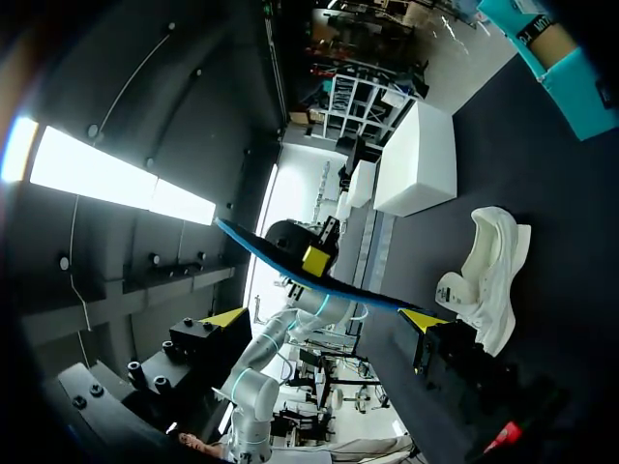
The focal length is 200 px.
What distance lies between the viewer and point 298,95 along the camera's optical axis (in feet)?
9.73

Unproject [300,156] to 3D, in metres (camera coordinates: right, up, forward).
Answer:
(-0.626, 2.148, 5.005)

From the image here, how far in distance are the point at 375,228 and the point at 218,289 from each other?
486.5 cm

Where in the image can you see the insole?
[291,270]

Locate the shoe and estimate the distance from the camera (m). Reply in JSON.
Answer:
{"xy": [488, 275], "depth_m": 0.220}

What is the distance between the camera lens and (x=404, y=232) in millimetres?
800

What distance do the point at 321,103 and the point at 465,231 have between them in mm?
3952

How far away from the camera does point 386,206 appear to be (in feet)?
2.41

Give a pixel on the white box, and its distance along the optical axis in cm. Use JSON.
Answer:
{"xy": [416, 159], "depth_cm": 47.3}

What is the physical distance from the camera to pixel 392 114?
346.8 centimetres

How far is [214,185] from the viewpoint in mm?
3662

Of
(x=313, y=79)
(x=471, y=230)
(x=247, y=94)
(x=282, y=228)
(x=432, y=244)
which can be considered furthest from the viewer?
(x=247, y=94)

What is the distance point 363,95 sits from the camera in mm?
3391

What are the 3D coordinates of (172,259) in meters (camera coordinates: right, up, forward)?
(-2.540, -0.361, 2.706)

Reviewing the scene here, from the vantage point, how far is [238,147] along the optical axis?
4.18 metres

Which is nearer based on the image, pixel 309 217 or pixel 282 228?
pixel 282 228

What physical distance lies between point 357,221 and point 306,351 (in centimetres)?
161.0

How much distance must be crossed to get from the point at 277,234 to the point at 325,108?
13.559 ft

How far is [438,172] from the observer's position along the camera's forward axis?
0.47 meters

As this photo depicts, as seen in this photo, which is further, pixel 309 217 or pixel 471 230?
pixel 309 217
